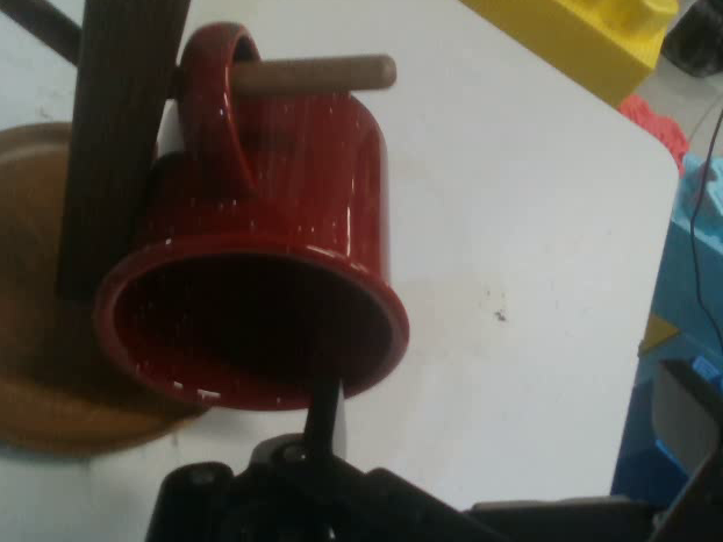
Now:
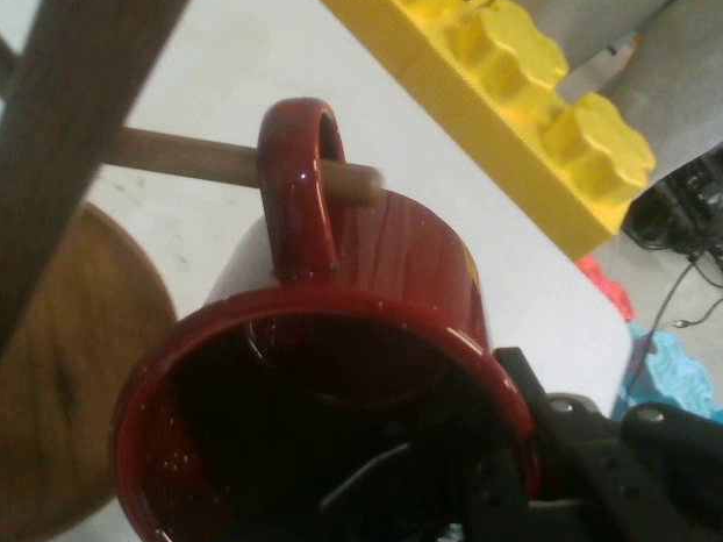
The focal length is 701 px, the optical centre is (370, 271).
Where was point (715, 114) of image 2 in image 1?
out of view
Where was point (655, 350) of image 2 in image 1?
[714, 177]
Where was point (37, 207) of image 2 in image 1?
[121, 150]
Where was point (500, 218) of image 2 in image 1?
[529, 76]
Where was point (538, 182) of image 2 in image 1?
[567, 31]
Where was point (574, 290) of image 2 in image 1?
[614, 131]
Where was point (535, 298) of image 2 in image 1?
[575, 147]
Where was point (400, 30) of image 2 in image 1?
out of view
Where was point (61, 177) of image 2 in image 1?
[134, 120]
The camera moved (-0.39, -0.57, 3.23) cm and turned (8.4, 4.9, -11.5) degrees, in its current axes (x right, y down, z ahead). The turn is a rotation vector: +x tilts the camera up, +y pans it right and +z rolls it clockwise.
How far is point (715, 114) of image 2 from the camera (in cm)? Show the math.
In image 1: out of view, so can't triangulate
Depth by eye: about 85.6 cm
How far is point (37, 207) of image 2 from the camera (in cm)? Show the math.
In image 1: (121, 150)
Lens distortion: small
Without the rotation = (121, 150) rotated by (-8.4, -4.9, 11.5) degrees = (77, 197)
Parallax in x = 77 - 37 = 40 px
Pixels from centre = 77 - 370 = -293 px
Depth = (focal length * move right - pixels from centre * move ahead) / parallax = (701 * (-0.39) - (-293) * 3.23) / 40 = (-273.39 - (-946.39)) / 40 = 673 / 40 = 16.8 cm
